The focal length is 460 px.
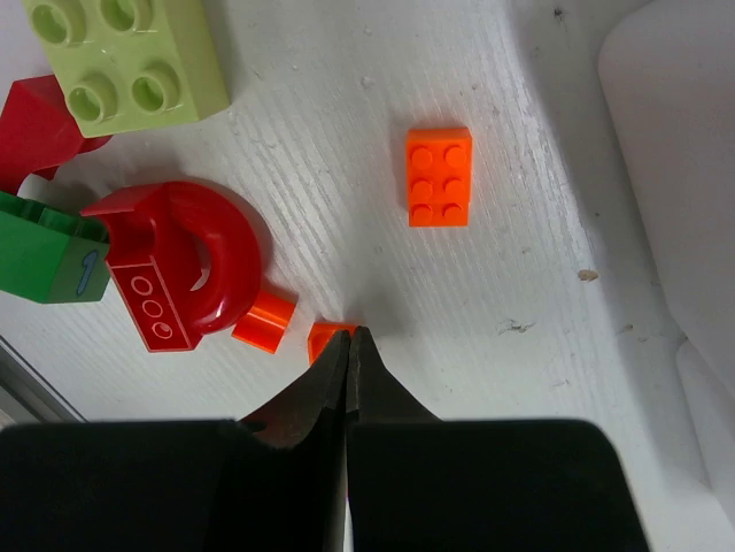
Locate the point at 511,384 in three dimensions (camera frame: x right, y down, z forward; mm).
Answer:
(50, 37, 159)

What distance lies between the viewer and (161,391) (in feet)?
0.59

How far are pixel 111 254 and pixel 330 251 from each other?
2.43 inches

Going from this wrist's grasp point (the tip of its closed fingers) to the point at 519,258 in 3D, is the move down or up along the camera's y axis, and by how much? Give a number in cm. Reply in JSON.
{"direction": "up", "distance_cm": 2.5}

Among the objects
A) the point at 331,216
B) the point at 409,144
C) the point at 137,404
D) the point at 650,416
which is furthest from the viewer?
the point at 137,404

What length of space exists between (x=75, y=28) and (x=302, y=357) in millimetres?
112

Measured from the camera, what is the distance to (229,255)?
13.1 centimetres

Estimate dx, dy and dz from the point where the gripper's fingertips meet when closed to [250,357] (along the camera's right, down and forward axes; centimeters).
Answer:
(-3.8, 0.9, 1.7)

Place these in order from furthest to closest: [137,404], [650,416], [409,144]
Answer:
[137,404] > [650,416] > [409,144]

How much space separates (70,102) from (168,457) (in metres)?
0.10

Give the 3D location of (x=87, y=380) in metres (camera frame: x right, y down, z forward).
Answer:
(-0.115, 0.041, 0.183)

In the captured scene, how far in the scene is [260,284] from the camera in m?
0.14

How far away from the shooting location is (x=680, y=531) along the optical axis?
0.19m

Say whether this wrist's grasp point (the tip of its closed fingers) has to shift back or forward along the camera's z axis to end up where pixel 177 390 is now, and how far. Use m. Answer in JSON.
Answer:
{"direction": "forward", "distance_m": 0.031}

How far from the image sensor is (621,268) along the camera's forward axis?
5.16 inches

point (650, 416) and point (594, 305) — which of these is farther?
point (650, 416)

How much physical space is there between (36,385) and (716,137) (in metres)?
0.24

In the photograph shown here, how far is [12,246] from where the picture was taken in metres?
0.12

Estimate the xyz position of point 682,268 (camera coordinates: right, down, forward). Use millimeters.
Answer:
(72, -2, 104)

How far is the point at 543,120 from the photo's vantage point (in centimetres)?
11.3

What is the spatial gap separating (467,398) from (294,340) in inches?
2.59

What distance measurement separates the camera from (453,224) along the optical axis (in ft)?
0.40

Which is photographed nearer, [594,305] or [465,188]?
[465,188]

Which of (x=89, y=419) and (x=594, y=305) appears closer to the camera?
(x=594, y=305)

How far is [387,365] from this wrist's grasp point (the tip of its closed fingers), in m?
0.02

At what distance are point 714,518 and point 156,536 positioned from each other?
232mm

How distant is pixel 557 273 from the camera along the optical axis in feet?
0.44
